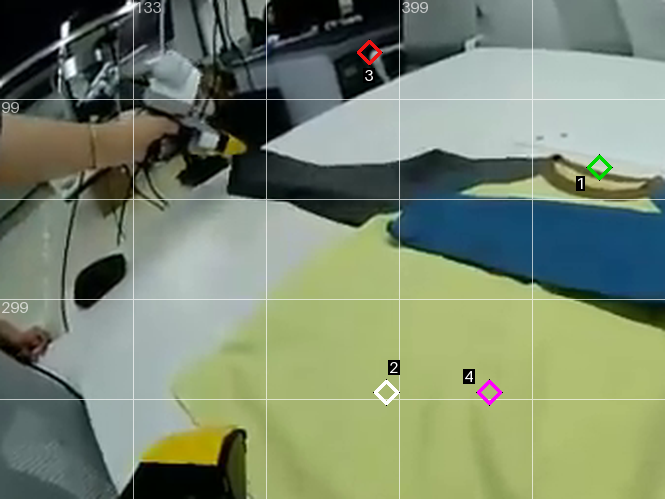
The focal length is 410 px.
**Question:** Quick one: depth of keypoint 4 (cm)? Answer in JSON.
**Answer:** {"result_cm": 22.3}

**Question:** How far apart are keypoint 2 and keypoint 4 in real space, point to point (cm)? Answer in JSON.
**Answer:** {"result_cm": 6.6}

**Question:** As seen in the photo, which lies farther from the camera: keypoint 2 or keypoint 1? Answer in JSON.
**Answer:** {"result": "keypoint 1"}

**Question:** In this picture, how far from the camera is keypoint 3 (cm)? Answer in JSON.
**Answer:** {"result_cm": 219.1}

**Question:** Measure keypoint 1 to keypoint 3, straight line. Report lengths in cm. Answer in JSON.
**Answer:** {"result_cm": 209.1}

